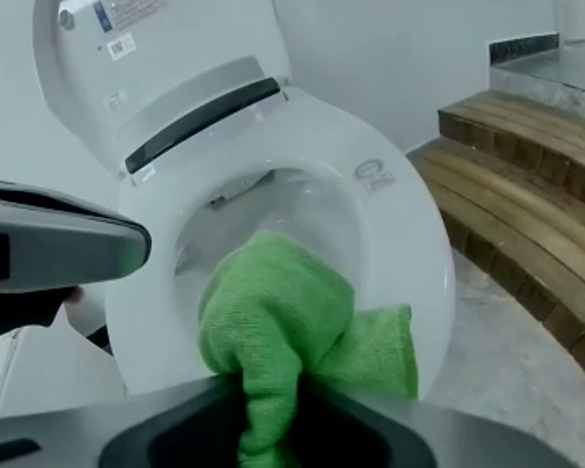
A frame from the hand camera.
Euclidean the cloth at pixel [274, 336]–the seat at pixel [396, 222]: 0.133 m
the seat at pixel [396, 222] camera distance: 0.181 m
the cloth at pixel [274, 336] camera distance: 0.094 m
